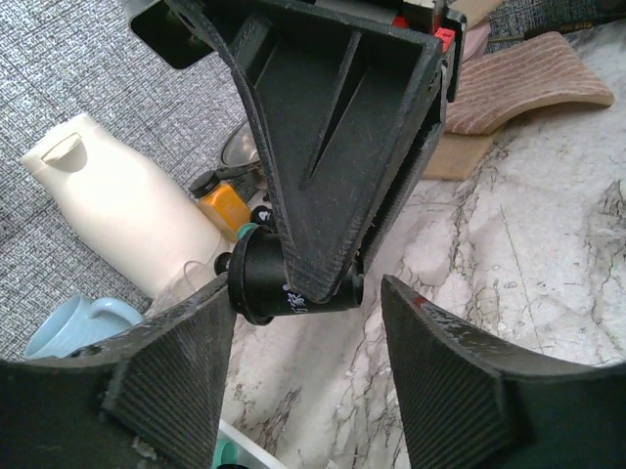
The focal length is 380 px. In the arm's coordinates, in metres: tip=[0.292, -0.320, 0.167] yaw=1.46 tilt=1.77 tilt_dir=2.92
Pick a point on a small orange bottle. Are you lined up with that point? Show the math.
Small orange bottle: pixel (220, 202)
Where the gripper would land if lowered vertically: (296, 281)
Offset right in the picture ≈ -0.182 m
Offset up in the picture ≈ 0.318 m
Picture right, in the arm's axes = (cos(yaw), sin(yaw)) = (cos(1.46), sin(1.46)) = (0.111, 0.994)
Picture up, in the arm's axes = (-sin(yaw), cos(yaw)) = (-0.994, 0.111)
Move = offset right × picture right + offset up × picture up = -0.182 × (0.111, 0.994) + 0.318 × (-0.994, 0.111) = (-0.336, -0.146) m
Goal = tip + move = (0.292, -0.320) + (-0.336, -0.146) = (-0.044, -0.466) m
Length of the move = √((-0.336)² + (-0.146)²) = 0.366 m
Lined up (within 0.02 m)? 0.366 ≥ 0.02, so no
